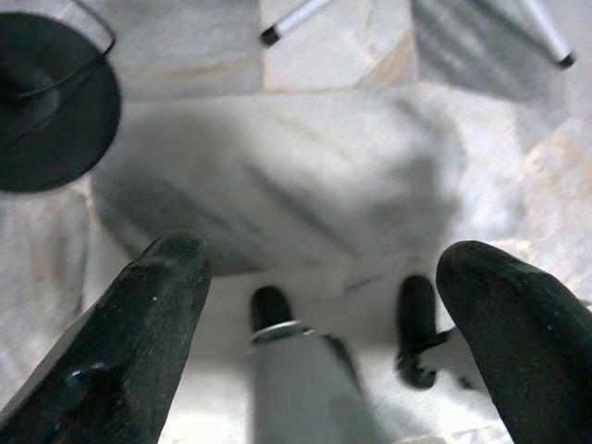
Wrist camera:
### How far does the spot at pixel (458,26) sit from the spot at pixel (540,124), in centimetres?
24.8 centimetres.

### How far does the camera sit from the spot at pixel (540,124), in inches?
28.6 inches.

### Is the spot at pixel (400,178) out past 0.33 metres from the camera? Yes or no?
Yes.

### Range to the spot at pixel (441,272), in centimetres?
10.4 centimetres.

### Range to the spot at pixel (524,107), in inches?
28.4 inches.

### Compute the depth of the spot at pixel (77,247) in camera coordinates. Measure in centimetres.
61.4 centimetres.

